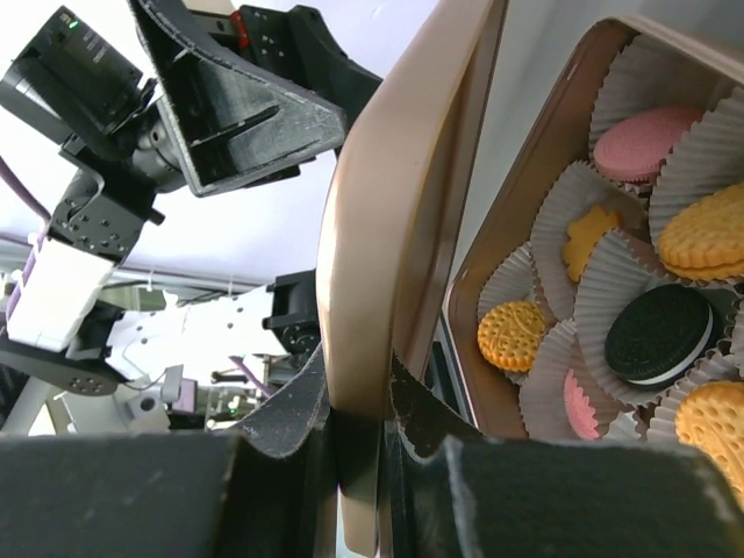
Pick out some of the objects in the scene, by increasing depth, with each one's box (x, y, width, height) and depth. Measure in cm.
white paper baking cup: [731, 300, 13, 67], 14.6 cm
round golden cracker: [675, 381, 69, 126], 14.7 cm
white paper baking cup: [648, 350, 91, 93], 15.2 cm
round golden cracker: [659, 183, 85, 97], 15.4 cm
white paper baking cup: [649, 87, 95, 165], 16.7 cm
black sandwich cookie: [604, 285, 118, 104], 17.8 cm
pink wafer cookie: [594, 107, 110, 76], 19.4 cm
white paper baking cup: [589, 35, 122, 117], 19.9 cm
white paper baking cup: [574, 229, 162, 178], 20.3 cm
pink wafer cookie: [564, 370, 36, 71], 21.1 cm
round golden cracker: [563, 205, 59, 77], 23.6 cm
white paper baking cup: [530, 162, 114, 158], 23.6 cm
white paper baking cup: [518, 320, 61, 121], 24.3 cm
round golden cracker: [478, 301, 68, 72], 26.8 cm
white paper baking cup: [477, 242, 76, 143], 28.2 cm

